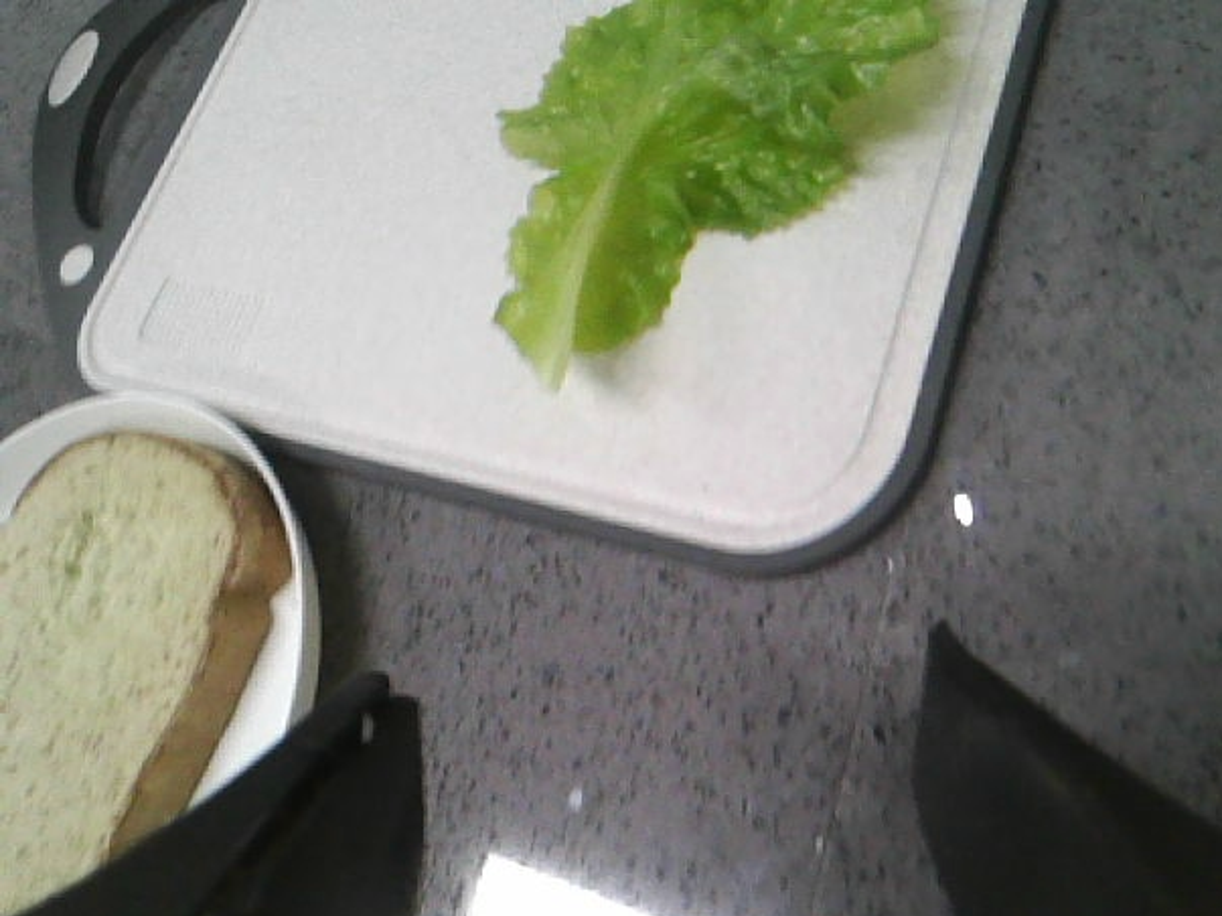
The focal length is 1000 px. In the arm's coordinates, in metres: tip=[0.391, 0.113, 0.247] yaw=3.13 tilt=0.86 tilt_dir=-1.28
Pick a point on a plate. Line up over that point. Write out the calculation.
Plate: pixel (120, 414)
Where the gripper would land: (855, 837)
Gap right in the picture ≈ -0.217 m
Gap up in the picture ≈ 0.135 m
Picture right, in the arm's axes = (cos(yaw), sin(yaw)) = (cos(3.13), sin(3.13)) = (-1.000, 0.012)
Picture up, in the arm's axes = (-sin(yaw), cos(yaw)) = (-0.012, -1.000)
Move = gap right * picture right + gap up * picture up = -0.217 * (-1.000, 0.012) + 0.135 * (-0.012, -1.000) = (0.215, -0.138) m
Target = tip + move = (0.391, 0.113) + (0.215, -0.138) = (0.606, -0.025) m
Length of the move = sqrt(0.215^2 + (-0.138)^2) = 0.255 m
Lined up already (within 0.02 m)? 0.255 >= 0.02, so no
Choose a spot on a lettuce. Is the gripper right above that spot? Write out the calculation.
Lettuce: pixel (690, 140)
Where the gripper would land: (855, 837)
Gap right in the picture ≈ -0.022 m
Gap up in the picture ≈ 0.186 m
Picture right, in the arm's axes = (cos(yaw), sin(yaw)) = (cos(3.13), sin(3.13)) = (-1.000, 0.012)
Picture up, in the arm's axes = (-sin(yaw), cos(yaw)) = (-0.012, -1.000)
Move = gap right * picture right + gap up * picture up = -0.022 * (-1.000, 0.012) + 0.186 * (-0.012, -1.000) = (0.020, -0.186) m
Target = tip + move = (0.391, 0.113) + (0.020, -0.186) = (0.411, -0.073) m
Length of the move = sqrt(0.020^2 + (-0.186)^2) = 0.187 m
Lined up (within 0.02 m)? 0.187 >= 0.02, so no
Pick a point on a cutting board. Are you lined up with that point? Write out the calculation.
Cutting board: pixel (345, 264)
Where the gripper would land: (855, 837)
Gap right in the picture ≈ -0.150 m
Gap up in the picture ≈ 0.188 m
Picture right, in the arm's axes = (cos(yaw), sin(yaw)) = (cos(3.13), sin(3.13)) = (-1.000, 0.012)
Picture up, in the arm's axes = (-sin(yaw), cos(yaw)) = (-0.012, -1.000)
Move = gap right * picture right + gap up * picture up = -0.150 * (-1.000, 0.012) + 0.188 * (-0.012, -1.000) = (0.148, -0.190) m
Target = tip + move = (0.391, 0.113) + (0.148, -0.190) = (0.539, -0.077) m
Length of the move = sqrt(0.148^2 + (-0.190)^2) = 0.241 m
Lined up (within 0.02 m)? 0.241 >= 0.02, so no
